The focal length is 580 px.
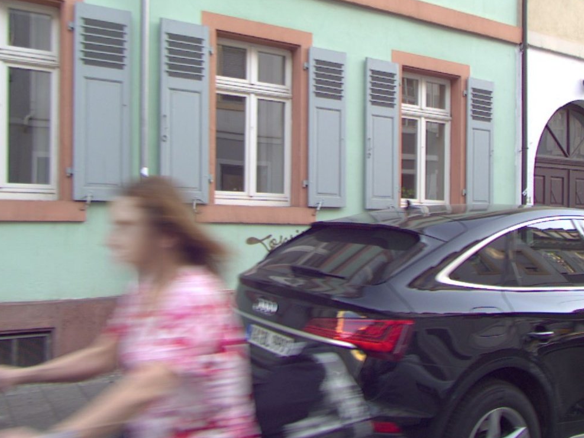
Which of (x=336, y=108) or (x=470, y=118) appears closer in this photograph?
(x=336, y=108)

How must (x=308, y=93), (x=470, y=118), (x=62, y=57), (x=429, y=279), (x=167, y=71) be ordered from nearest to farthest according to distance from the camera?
1. (x=429, y=279)
2. (x=62, y=57)
3. (x=167, y=71)
4. (x=308, y=93)
5. (x=470, y=118)

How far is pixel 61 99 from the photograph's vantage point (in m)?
5.31

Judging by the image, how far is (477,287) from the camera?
2.97 metres

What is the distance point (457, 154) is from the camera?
798 centimetres

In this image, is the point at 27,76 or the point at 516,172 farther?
the point at 516,172

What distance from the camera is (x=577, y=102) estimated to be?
31.7 feet

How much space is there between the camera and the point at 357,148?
23.3ft

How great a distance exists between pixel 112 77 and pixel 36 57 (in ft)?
2.33

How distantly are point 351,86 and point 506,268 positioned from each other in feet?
13.6

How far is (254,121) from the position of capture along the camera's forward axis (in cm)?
717

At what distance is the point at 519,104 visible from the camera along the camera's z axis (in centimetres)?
851

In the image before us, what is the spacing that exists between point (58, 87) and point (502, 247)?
4057 mm

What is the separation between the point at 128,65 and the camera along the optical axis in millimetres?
5647

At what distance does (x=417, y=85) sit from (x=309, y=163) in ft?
7.20

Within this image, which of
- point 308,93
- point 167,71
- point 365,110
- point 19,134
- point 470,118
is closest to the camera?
point 167,71

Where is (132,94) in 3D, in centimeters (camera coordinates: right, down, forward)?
(-155, -116, 565)

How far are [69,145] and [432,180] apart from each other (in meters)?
5.07

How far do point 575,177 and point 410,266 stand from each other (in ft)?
26.4

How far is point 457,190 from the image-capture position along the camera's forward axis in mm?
7974

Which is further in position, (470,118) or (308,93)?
(470,118)

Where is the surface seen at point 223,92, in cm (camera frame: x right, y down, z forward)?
(-75, -133, 634)

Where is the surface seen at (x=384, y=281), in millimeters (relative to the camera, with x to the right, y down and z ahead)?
(449, 292, 2838)
